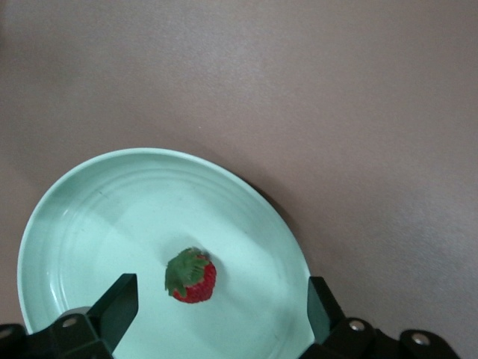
Would the right arm have the shorter reach to the pale mint-green plate @ (128, 209), if arms stood at the photo's left and right edges? -> No
To get the pale mint-green plate @ (128, 209) out of the picture by the shortest sideways route, do I slide it left or right? -> Left
